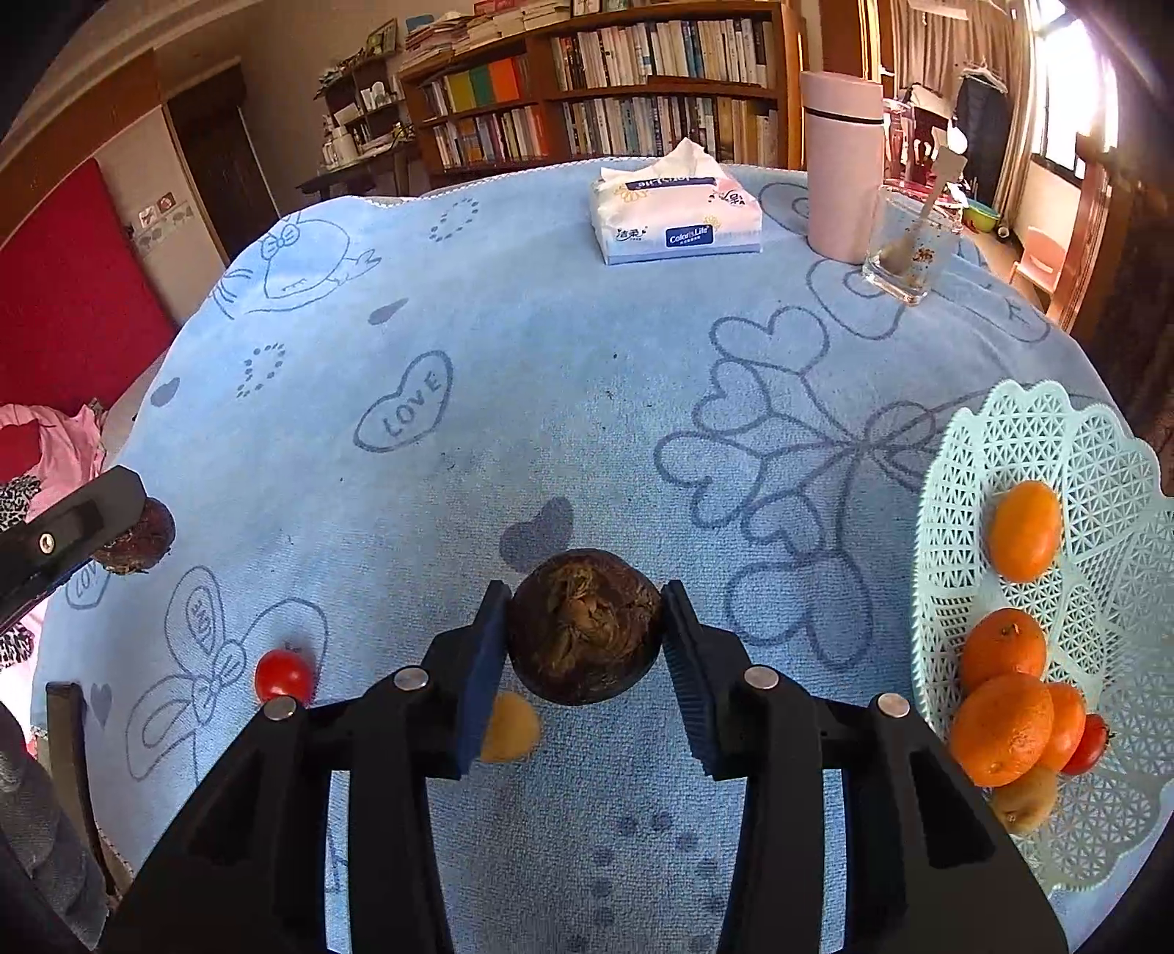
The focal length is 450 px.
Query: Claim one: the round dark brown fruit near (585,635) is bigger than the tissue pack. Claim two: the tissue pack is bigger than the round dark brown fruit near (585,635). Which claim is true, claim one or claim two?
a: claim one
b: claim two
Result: b: claim two
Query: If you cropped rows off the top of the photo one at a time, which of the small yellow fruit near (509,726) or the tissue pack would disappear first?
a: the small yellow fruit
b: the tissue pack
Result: b: the tissue pack
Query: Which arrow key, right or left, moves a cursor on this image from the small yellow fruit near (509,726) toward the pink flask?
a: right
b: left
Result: a: right
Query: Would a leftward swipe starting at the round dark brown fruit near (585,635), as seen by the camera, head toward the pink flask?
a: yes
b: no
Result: b: no
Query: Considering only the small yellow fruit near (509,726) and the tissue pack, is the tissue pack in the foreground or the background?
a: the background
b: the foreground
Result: a: the background
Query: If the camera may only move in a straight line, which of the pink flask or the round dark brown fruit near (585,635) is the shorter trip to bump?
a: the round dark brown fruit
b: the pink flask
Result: a: the round dark brown fruit
